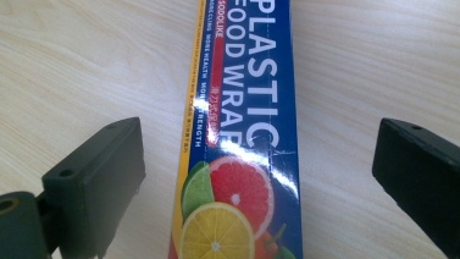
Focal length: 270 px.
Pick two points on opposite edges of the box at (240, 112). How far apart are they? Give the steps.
Actual span ≈ 4.9 cm
Endpoints: (186, 112), (294, 112)
Span in pixels = 294 − 186 = 108 px
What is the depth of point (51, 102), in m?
0.190
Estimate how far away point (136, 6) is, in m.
0.219
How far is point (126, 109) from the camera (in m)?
0.184
